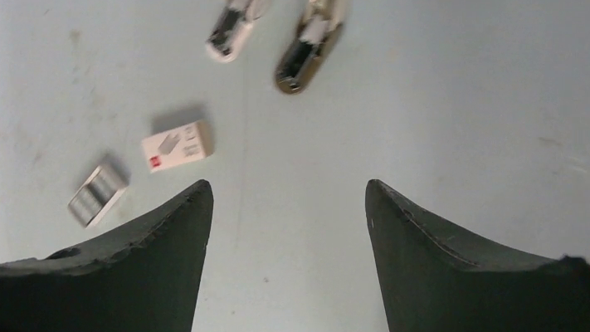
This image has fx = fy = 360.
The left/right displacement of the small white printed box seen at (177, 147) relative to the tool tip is 90mm to the left.
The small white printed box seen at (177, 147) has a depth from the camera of 291mm.
